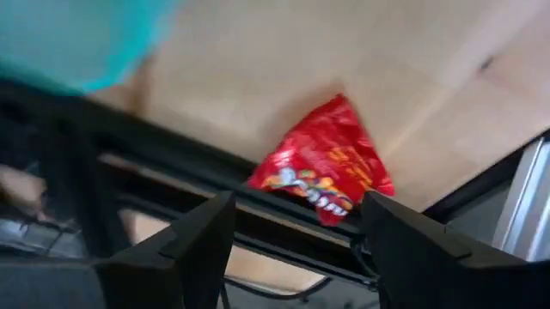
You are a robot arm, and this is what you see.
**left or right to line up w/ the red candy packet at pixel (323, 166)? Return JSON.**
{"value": "right"}

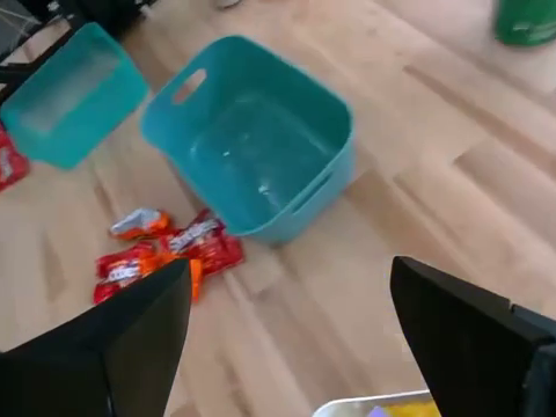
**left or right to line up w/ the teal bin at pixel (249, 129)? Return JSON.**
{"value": "left"}

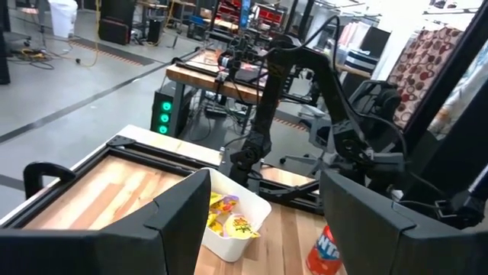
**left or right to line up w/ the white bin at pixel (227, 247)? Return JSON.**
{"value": "left"}

